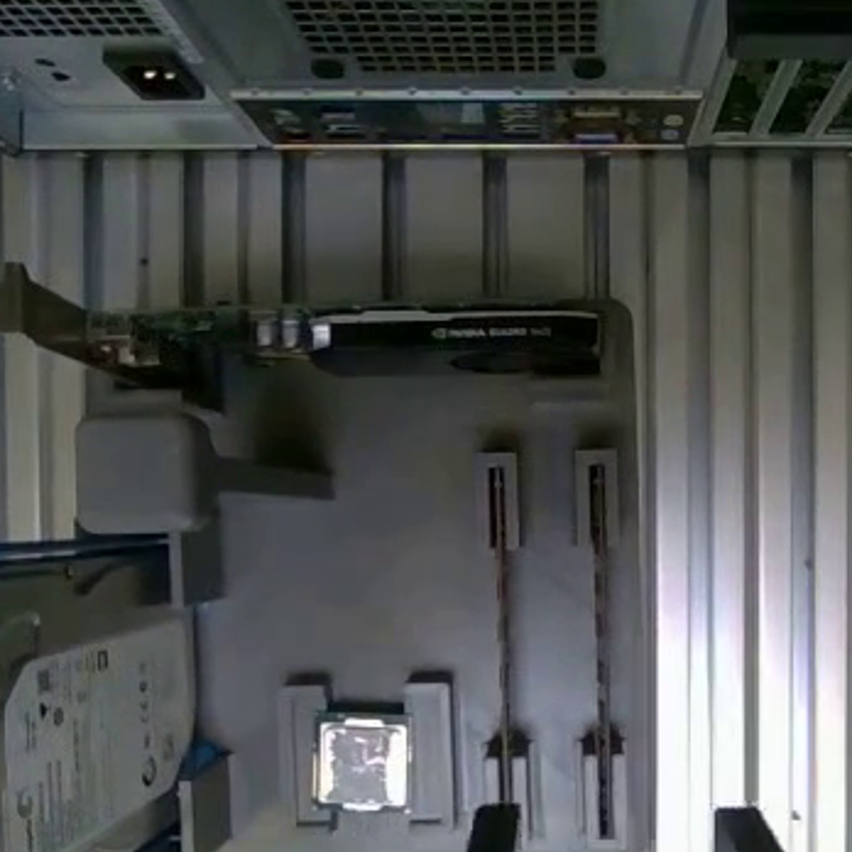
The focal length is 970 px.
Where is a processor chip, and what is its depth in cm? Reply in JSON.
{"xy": [363, 747], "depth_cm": 36.0}
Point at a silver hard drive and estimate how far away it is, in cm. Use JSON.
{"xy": [25, 752], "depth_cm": 26.0}
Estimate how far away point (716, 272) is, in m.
0.37
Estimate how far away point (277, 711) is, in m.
0.37
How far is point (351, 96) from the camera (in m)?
0.32
